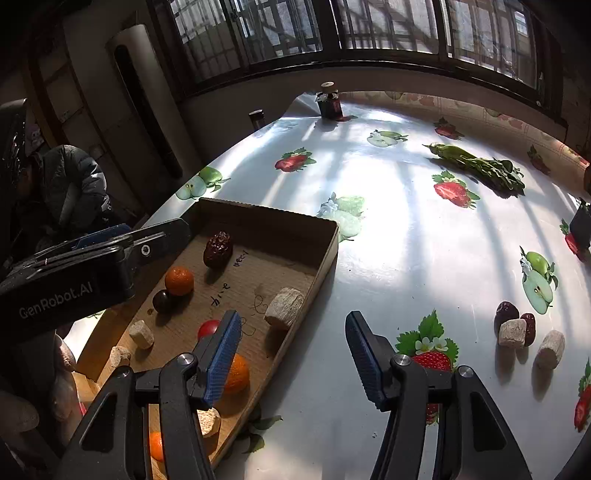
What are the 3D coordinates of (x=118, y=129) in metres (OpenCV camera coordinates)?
(-1.367, -0.896, 1.214)

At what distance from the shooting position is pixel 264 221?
254mm

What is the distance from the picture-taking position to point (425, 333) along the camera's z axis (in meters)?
0.15

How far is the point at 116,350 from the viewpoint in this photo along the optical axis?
171 millimetres

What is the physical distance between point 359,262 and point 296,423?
0.16 metres

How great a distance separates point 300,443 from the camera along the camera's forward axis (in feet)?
0.38

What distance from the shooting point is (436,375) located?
59mm

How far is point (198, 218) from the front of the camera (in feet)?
0.98

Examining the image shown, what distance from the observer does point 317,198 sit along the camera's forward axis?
30.0 cm

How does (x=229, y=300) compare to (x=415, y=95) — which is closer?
(x=229, y=300)

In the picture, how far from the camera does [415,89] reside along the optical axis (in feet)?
2.70

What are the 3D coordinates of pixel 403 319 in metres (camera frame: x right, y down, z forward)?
(0.092, 0.066, 0.169)

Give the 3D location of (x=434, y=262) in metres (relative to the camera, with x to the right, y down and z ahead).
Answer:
(0.139, 0.021, 0.197)

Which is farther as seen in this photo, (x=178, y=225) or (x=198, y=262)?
(x=198, y=262)

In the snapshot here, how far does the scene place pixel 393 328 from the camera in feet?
0.54

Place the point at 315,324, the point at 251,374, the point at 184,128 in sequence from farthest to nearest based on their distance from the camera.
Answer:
the point at 184,128 → the point at 315,324 → the point at 251,374

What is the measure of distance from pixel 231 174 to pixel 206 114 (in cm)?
155.9

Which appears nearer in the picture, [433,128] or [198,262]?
[198,262]

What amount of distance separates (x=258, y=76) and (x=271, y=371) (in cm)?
155.2

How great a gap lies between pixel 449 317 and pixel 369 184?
0.21 m

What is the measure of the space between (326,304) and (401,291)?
0.07 meters

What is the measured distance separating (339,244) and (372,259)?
0.04 m

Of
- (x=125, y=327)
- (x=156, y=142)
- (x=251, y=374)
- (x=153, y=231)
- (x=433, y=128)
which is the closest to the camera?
(x=153, y=231)
